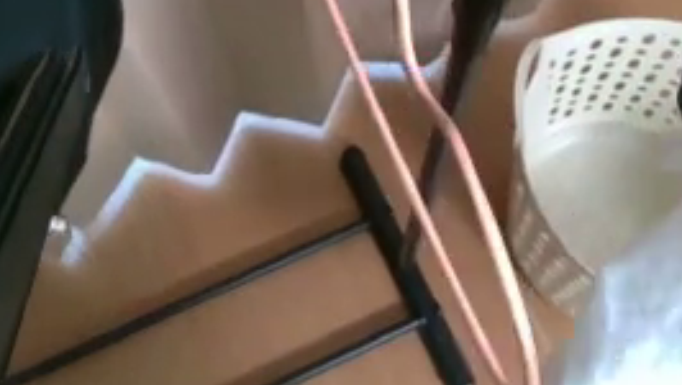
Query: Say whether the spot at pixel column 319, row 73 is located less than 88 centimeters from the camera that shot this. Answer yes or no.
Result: No.
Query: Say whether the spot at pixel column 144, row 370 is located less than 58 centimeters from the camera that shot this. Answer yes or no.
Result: No.
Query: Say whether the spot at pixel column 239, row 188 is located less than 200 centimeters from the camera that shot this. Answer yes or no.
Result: Yes.
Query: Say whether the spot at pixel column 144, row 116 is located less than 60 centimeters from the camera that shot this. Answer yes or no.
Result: No.
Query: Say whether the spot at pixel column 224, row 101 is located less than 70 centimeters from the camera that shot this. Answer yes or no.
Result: No.
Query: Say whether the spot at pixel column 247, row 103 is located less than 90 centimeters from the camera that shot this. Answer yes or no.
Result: No.
